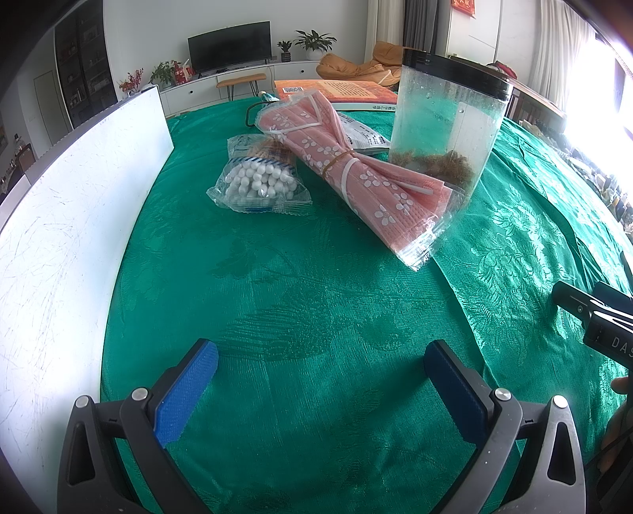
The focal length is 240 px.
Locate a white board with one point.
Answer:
(59,237)

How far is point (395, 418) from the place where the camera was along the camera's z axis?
0.310ft

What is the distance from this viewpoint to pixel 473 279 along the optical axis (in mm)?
138

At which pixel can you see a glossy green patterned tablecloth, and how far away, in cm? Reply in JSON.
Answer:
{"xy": [317, 316], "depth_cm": 12.6}

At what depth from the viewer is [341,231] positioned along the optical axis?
16.3cm

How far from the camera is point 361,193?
0.477 ft

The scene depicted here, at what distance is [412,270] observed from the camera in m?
0.14

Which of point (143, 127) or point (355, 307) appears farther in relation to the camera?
point (143, 127)

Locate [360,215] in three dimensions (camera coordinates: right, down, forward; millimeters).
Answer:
(25, -36, 149)

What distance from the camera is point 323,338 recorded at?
119mm

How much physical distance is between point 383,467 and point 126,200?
260 mm

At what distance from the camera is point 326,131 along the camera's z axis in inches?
6.80

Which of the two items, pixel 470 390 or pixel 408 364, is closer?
pixel 470 390

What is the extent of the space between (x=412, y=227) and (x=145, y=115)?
289 millimetres

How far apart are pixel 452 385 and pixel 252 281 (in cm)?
11.6

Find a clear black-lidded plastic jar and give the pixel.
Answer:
(447, 119)

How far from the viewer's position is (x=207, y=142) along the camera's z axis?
0.859 feet

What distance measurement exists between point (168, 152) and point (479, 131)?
339 mm

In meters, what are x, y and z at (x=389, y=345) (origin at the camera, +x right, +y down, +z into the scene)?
(0.034, 0.037, 0.116)
